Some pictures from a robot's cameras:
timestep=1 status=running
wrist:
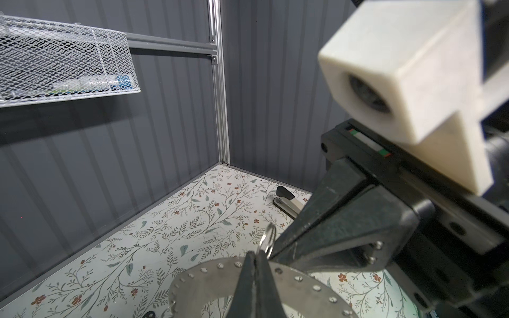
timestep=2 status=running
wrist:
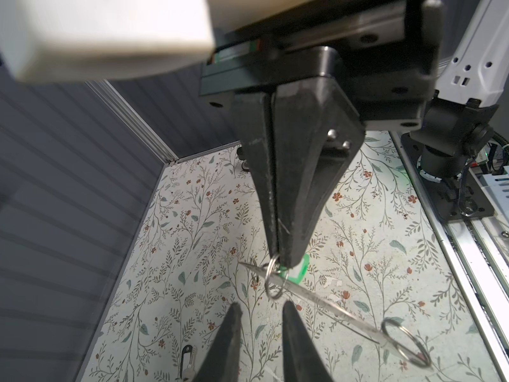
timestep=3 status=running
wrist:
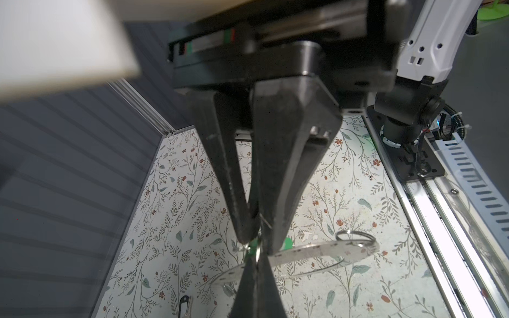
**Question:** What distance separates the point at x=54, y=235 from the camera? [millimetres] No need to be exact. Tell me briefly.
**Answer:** That's 443 mm.

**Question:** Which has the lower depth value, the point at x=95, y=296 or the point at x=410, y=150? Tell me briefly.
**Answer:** The point at x=410, y=150 is the nearer one.

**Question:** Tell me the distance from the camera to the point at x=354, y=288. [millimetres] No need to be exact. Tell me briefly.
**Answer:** Roughly 294 mm.

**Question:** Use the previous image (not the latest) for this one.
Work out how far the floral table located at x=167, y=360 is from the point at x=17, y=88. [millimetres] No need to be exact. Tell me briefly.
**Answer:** 622 mm

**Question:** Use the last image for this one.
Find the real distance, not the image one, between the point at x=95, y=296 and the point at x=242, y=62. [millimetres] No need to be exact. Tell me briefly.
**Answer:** Roughly 705 mm.

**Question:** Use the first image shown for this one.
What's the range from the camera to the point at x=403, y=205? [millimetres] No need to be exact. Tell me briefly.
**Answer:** Close to 81 mm.

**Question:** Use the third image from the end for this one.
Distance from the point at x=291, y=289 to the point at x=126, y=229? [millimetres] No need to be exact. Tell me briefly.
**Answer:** 573 mm

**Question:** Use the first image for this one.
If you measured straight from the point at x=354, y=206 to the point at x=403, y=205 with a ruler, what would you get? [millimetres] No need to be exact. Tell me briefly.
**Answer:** Looks like 20 mm.

